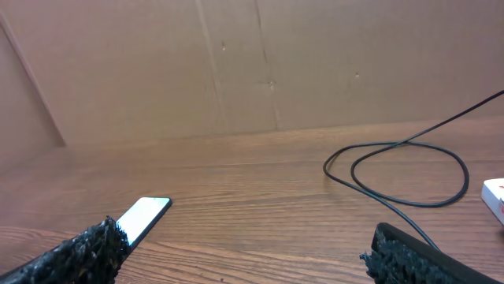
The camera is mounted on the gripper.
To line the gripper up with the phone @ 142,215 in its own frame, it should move 18.4 cm to the left and 22.5 cm down.
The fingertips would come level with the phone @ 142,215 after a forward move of 26.9 cm.
